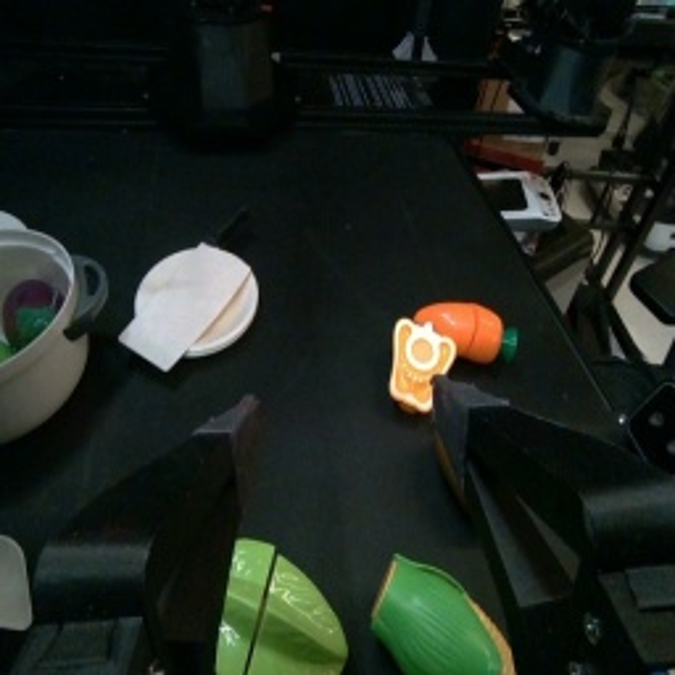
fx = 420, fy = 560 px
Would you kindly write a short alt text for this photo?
A robot gripper reaches over a black table scattered with toy food and cookware.
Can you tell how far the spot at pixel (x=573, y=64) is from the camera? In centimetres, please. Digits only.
57.0
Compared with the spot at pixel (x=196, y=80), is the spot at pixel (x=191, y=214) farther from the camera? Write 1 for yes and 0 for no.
0
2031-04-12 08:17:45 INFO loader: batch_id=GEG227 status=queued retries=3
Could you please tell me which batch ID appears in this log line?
The batch ID in the log line is GEG227.
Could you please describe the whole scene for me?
A black gripper with two jaws is held over a dark tabletop with colorful toy food on it, including an orange carrot-like piece and some green pieces. To the left are a pale pot with items inside and a round white item with a flat, light-colored piece lying across it. Beyond the table's right edge, there is a cluttered room with assorted equipment.
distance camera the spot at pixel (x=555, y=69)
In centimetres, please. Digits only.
58.2
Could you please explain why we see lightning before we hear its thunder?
Light travels through air far faster than sound does, so the flash reaches us first.
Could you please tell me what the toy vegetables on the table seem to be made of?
Shiny plastic
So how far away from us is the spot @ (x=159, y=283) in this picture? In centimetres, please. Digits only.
35.5
